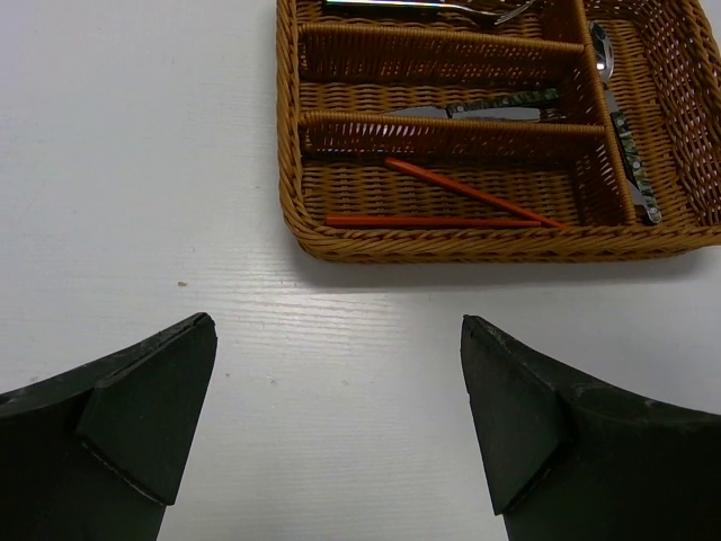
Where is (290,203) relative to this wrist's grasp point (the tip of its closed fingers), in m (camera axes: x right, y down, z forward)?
(-0.037, -0.066, 0.156)

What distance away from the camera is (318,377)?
335 millimetres

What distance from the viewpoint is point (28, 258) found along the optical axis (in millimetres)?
335

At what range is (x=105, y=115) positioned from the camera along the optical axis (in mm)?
375

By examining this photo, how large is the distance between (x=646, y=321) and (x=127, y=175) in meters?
0.46

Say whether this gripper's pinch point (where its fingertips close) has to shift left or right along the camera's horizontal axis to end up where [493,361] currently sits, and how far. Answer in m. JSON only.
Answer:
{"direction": "right", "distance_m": 0.042}

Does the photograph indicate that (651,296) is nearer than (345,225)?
No

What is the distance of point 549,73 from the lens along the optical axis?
0.41m

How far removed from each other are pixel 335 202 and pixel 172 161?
0.14 metres

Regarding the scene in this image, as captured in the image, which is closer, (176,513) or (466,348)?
(466,348)

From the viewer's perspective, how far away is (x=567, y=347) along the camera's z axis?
1.201 ft

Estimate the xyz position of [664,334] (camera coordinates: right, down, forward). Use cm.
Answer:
(27.2, 5.2, 38.0)

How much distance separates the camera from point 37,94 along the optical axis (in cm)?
37.4

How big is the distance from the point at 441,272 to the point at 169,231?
224 mm

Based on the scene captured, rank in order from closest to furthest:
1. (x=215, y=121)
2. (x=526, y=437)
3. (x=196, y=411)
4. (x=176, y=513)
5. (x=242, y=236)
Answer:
(x=526, y=437) → (x=196, y=411) → (x=176, y=513) → (x=242, y=236) → (x=215, y=121)

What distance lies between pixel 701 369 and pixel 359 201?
1.071ft

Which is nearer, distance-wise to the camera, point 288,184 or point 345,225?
point 288,184

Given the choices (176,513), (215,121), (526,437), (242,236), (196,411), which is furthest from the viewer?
(215,121)

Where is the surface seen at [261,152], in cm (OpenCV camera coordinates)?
(-7.8, -10.6, 38.2)

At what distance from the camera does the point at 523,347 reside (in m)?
0.11

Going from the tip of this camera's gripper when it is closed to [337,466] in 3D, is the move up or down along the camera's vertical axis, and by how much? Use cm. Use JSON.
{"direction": "down", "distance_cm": 12.2}

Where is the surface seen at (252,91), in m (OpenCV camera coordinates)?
(-0.090, -0.166, 0.399)

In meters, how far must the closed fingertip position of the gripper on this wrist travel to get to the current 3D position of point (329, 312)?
0.20

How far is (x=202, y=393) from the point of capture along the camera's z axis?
0.14m

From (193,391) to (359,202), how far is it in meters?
0.27

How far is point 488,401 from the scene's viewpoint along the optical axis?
119 mm

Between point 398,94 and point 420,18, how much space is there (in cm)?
9.5
